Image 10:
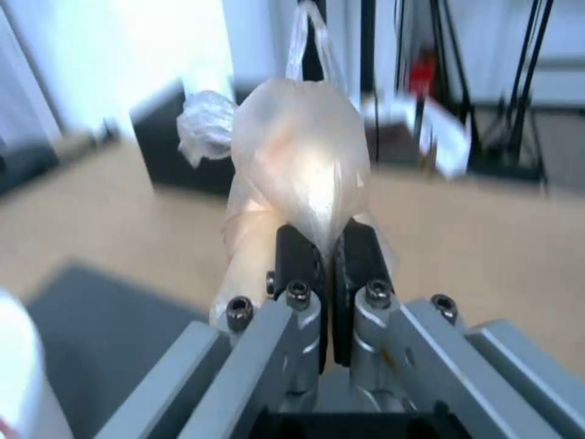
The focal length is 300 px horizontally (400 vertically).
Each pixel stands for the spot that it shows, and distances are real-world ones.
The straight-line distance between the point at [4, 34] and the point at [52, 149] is 0.202 metres.
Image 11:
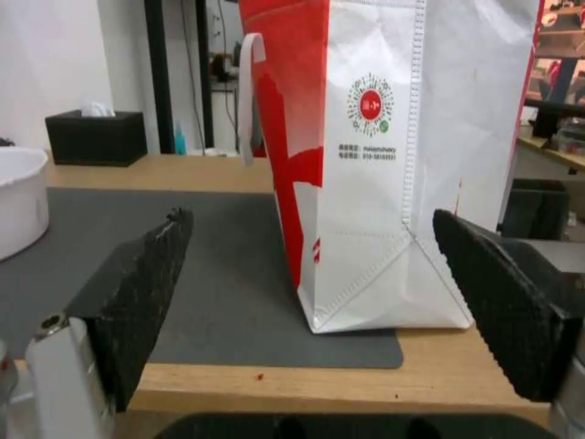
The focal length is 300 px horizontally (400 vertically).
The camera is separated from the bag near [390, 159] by 0.298 metres.
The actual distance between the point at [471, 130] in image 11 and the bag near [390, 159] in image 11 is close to 0.082 metres.
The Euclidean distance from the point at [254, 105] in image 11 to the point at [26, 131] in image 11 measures 0.926 metres.
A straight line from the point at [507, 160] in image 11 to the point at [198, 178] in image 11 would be 0.633 metres long.
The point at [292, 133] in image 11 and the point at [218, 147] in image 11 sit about 1.703 metres from each other.
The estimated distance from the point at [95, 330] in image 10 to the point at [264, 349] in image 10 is 0.305 metres.
